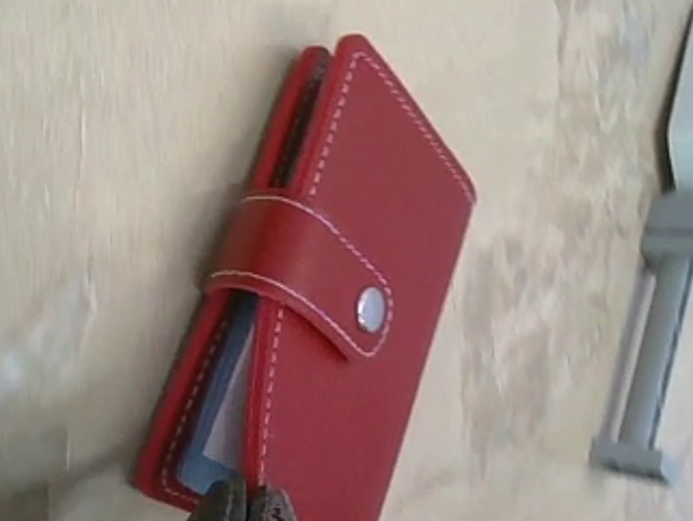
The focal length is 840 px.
Ranking the spot at 635,87 and the spot at 365,158 by depth, the farther comes out as the spot at 635,87.
The distance from the camera to the spot at 275,59 is 18.8 centimeters.
The distance between the camera and the spot at 106,431 comes out to 15.3 centimeters.
Of the spot at 229,210 and the spot at 106,370, the more distant from the viewpoint is the spot at 229,210.
The spot at 26,215 lies at roughly 13.8 centimeters from the camera.
